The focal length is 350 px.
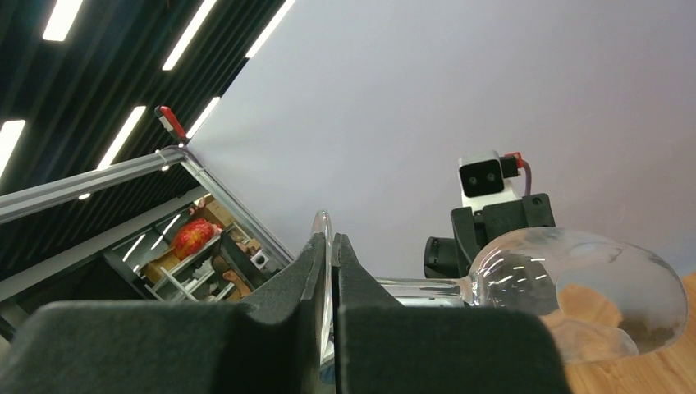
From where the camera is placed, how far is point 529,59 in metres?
0.67

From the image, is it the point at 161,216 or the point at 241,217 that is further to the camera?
the point at 161,216

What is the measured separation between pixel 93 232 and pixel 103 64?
8.469ft

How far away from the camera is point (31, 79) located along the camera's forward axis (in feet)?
6.10

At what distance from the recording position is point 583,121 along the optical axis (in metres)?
0.68

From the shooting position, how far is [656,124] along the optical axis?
2.131ft

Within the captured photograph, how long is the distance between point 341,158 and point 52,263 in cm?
419.1

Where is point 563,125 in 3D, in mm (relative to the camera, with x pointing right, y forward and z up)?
(430, 689, 136)

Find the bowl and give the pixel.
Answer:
[574, 295]

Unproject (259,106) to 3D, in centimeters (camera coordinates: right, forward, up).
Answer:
(-20.1, 83.6, 21.0)

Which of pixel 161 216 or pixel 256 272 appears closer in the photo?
pixel 256 272

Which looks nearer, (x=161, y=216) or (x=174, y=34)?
(x=174, y=34)

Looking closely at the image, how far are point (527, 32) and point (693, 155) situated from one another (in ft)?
1.25

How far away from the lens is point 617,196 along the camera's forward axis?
2.309 feet

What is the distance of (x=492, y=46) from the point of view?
2.216 feet

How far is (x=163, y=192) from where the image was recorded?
15.286 ft

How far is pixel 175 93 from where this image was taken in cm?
302.8

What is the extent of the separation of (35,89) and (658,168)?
2677 millimetres
